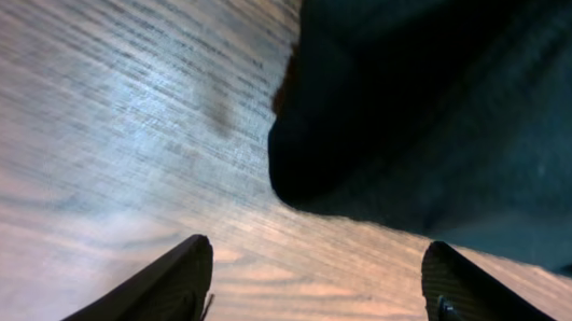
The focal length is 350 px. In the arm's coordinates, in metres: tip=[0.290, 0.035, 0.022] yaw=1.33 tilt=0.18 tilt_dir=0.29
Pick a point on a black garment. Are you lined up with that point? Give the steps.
Black garment: at (420, 86)
Going straight down, the gripper lands at: (312, 203)
Gap right in the image ≈ 0.030 m
Gap up in the image ≈ 0.036 m
Image right, in the arm's axes = (cos(yaw), sin(yaw)) = (cos(1.33), sin(1.33)) = (0.238, 0.971)
Image up, in the arm's axes = (-sin(yaw), cos(yaw)) = (-0.971, 0.238)
Move = gap right * image right + gap up * image up = 0.030 * (0.238, 0.971) + 0.036 * (-0.971, 0.238) = (-0.028, 0.038) m
Target = tip + move = (0.290, 0.035) + (-0.028, 0.038) = (0.262, 0.073) m
Length of the move = sqrt((-0.028)^2 + 0.038^2) = 0.047 m
Lined up (within 0.02 m)? 0.047 >= 0.02, so no
